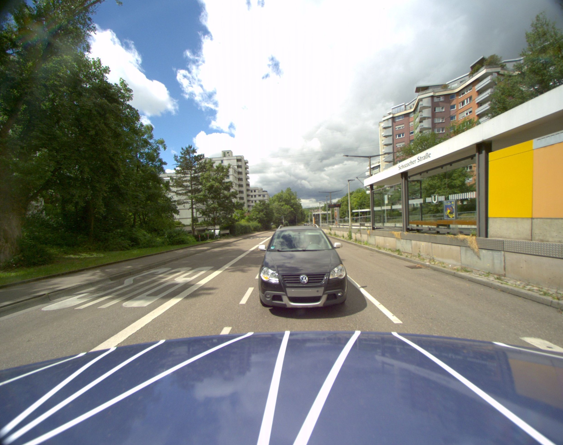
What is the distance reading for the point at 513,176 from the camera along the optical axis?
14.2ft

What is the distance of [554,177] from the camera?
3660 mm

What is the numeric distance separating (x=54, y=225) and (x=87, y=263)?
352 inches

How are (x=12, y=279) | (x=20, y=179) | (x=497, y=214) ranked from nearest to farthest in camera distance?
(x=497, y=214)
(x=12, y=279)
(x=20, y=179)

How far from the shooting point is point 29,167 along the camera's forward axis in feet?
24.4

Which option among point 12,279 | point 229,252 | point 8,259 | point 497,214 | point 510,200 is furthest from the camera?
point 229,252

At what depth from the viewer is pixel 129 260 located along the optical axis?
1002 centimetres

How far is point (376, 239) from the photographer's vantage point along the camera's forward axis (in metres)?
11.7

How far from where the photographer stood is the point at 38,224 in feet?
52.9

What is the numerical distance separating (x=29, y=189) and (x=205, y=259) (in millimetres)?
7806

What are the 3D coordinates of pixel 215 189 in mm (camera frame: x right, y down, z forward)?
(-8550, -4303, 27405)

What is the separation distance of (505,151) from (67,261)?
17.8 m

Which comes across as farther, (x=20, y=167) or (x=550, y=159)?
(x=20, y=167)

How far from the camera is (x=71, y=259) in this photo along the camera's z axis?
11.3 m

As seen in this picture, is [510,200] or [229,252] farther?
[229,252]

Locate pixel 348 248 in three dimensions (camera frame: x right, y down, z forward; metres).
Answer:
(4.25, 1.64, 12.95)

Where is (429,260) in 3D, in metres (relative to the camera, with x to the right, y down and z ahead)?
(5.06, 1.29, 6.91)

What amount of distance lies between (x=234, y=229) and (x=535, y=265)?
88.9ft

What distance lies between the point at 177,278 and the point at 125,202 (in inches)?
470

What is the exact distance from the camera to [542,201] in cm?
383

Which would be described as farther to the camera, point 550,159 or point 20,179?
point 20,179

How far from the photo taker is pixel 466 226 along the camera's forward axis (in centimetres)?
571

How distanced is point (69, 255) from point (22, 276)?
5.87 meters
